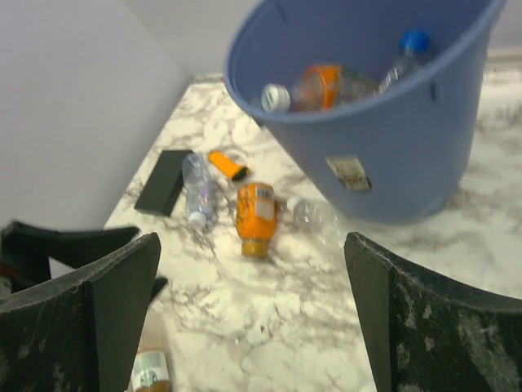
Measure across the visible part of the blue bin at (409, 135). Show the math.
Actual size ≈ 20.7 cm
Edges: (245, 111), (476, 111)
Size in pixels = 476 − 245 = 231 px
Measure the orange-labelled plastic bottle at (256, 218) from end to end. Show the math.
Actual size ≈ 11.7 cm
Edges: (256, 183), (256, 256)
Size in pixels = 256 − 183 = 73 px
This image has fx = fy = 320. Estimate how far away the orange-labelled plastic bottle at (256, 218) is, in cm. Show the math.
Depth = focal length × actual size ÷ size in pixels = 320 × 11.7 ÷ 73 = 51.3 cm
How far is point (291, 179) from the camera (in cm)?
57.4
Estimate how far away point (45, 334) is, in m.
0.071
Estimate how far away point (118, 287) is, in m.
0.107
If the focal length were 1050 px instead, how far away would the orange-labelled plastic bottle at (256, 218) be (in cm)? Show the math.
Depth = focal length × actual size ÷ size in pixels = 1050 × 11.7 ÷ 73 = 168.3 cm
